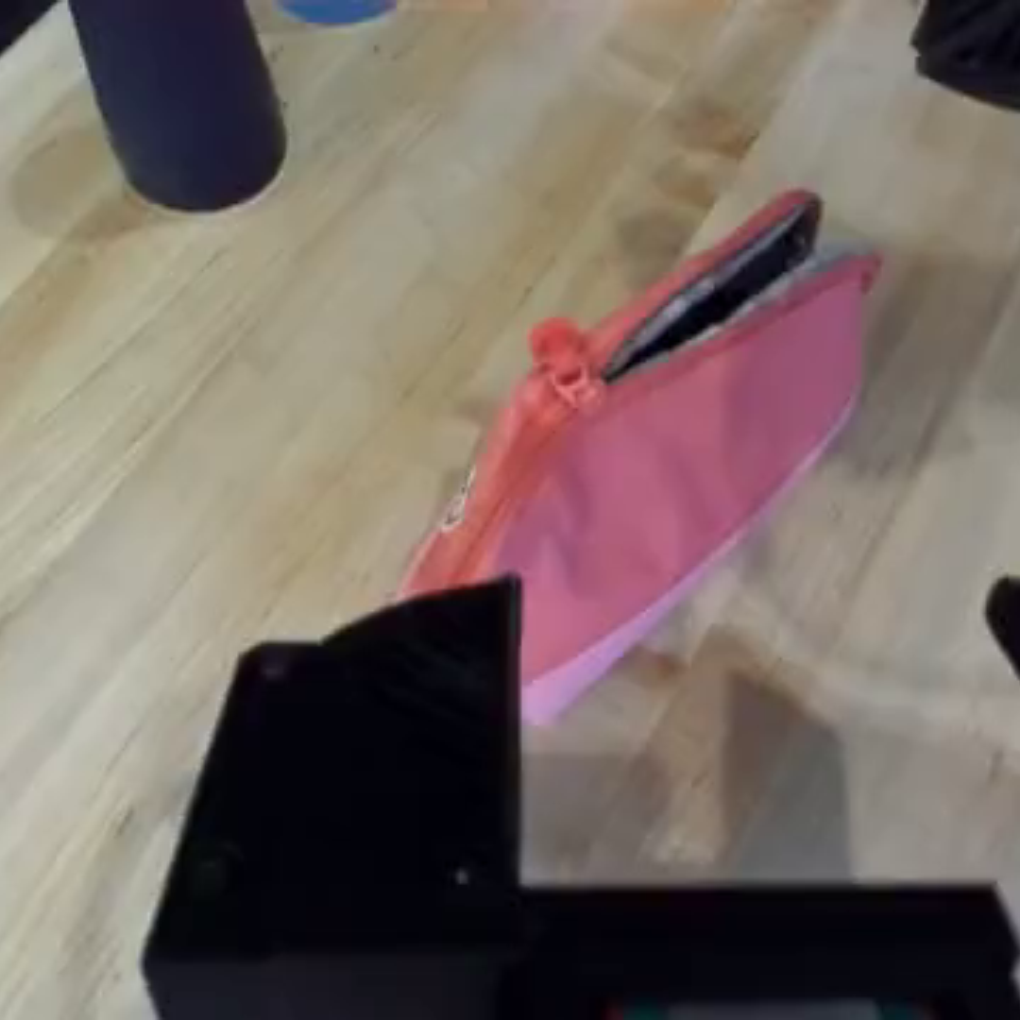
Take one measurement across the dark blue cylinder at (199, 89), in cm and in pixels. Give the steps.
Physical size: about 6.8 cm
Edges: (104, 117), (268, 70)
Size in pixels = sqrt((268 - 104)^2 + (117 - 70)^2) = 171 px
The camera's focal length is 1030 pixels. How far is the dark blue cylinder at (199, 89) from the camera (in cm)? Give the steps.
Distance = focal length * physical size / size in pixels = 1030 * 6.8 / 171 = 41.0 cm
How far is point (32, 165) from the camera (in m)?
0.46
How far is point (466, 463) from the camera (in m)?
0.42
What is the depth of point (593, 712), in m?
0.39
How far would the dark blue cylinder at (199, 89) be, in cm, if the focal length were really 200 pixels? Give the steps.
Distance = focal length * physical size / size in pixels = 200 * 6.8 / 171 = 8.0 cm
